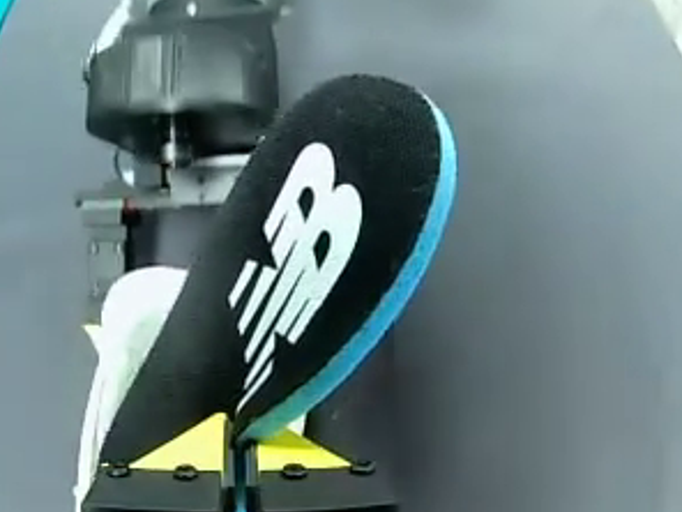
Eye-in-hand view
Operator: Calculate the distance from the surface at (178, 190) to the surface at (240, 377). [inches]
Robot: I'd say 5.2 in.
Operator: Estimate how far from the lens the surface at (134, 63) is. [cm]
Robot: Approximately 14.3 cm.
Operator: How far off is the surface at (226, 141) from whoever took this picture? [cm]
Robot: Somewhere near 18.8 cm.
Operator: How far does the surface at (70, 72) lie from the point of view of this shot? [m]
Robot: Close to 0.307 m.
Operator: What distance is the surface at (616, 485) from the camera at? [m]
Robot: 0.245 m, roughly.
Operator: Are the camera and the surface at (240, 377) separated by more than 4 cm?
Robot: yes
